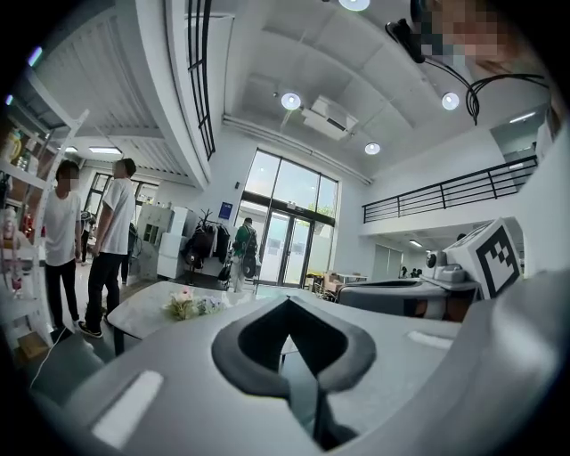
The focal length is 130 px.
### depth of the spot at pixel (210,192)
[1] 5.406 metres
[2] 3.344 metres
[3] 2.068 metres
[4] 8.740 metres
2

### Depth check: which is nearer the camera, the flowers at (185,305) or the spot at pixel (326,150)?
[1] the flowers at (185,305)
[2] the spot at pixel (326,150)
1

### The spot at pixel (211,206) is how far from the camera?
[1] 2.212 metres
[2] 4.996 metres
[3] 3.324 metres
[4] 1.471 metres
3

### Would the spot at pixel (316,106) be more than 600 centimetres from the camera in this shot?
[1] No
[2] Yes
1

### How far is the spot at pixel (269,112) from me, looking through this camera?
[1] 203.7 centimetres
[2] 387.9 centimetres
2

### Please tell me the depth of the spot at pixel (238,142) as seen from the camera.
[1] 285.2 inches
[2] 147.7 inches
2

